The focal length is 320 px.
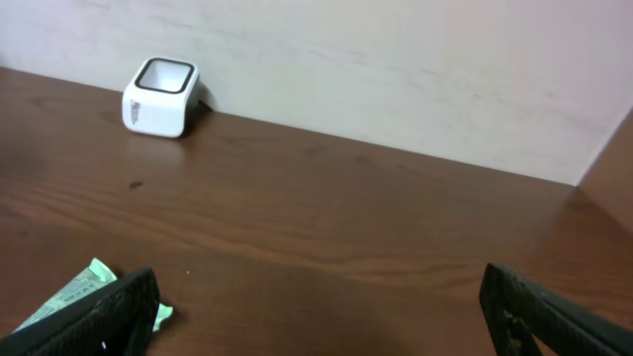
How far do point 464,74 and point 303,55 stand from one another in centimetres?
28.0

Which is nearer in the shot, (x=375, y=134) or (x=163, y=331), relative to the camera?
(x=163, y=331)

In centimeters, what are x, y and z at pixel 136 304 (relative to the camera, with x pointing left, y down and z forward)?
(4.6, 3.3, 8.3)

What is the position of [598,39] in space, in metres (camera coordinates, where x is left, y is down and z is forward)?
(-0.463, -0.224, 0.517)

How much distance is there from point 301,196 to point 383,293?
16.6 centimetres

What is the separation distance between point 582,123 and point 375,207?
1.502ft

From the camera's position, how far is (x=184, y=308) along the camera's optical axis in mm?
258

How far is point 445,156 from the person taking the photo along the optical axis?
0.631m

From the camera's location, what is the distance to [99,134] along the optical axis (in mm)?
454

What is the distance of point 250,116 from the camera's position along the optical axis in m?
0.611

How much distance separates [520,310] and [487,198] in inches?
20.11

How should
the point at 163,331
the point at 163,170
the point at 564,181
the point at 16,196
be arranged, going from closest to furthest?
the point at 163,331, the point at 16,196, the point at 163,170, the point at 564,181

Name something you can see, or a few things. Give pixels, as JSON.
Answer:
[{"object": "dark window", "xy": [166, 75]}]

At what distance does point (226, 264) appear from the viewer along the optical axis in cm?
30.5

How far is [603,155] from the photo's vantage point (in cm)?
61.0

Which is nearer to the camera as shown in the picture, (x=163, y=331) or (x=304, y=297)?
(x=163, y=331)

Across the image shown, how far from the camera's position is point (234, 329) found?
25.1 cm

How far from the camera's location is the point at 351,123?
0.607 m
